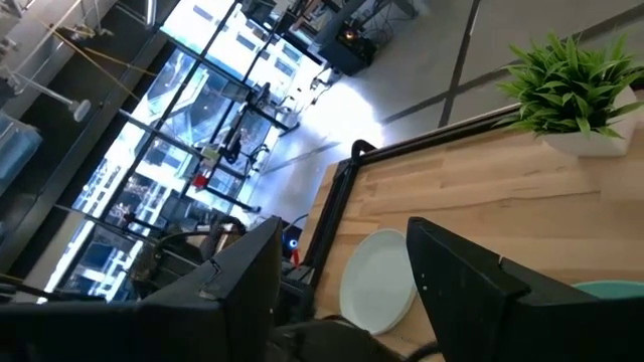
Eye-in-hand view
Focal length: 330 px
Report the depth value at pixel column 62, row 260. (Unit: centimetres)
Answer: Roughly 366 centimetres from the viewpoint.
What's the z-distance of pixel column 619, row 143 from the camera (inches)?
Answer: Pixel column 619, row 143 sits about 13 inches away.
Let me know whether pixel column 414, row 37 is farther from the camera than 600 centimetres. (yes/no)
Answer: no
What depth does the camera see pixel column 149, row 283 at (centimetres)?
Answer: Pixel column 149, row 283 sits about 37 centimetres away.
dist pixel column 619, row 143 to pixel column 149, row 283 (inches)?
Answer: Roughly 21 inches.
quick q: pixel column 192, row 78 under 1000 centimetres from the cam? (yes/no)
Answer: yes
